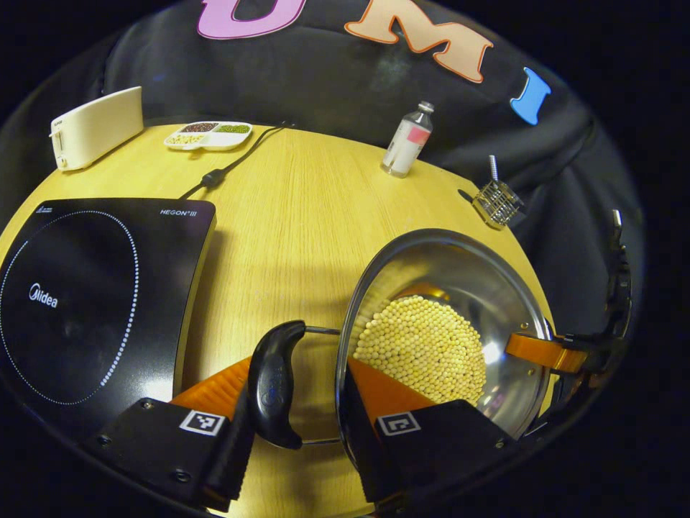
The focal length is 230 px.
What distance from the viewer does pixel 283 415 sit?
0.254ft

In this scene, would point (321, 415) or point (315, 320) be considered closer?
point (321, 415)

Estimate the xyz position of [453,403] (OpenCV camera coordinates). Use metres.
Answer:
(0.049, 0.066, 0.070)

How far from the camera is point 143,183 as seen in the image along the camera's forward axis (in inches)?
8.51

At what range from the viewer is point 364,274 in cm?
13.2

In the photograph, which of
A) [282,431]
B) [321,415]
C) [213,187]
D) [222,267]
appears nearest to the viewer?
[282,431]

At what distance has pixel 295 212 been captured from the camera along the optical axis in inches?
10.59

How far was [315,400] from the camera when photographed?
0.477ft

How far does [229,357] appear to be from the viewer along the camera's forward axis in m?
0.143

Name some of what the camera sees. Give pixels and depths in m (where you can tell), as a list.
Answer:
- black handle (272, 385): 0.086 m
- cooktop (88, 295)

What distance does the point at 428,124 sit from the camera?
1.106ft

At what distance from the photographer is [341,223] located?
28.3 cm

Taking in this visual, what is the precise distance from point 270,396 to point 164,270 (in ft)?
0.362

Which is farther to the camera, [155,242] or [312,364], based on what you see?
[312,364]

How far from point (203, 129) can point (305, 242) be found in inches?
14.91

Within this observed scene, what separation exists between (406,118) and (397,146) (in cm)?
6.9

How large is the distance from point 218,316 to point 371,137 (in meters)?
0.563

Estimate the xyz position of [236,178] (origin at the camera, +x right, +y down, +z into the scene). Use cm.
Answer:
(-14.8, -13.0, 27.9)
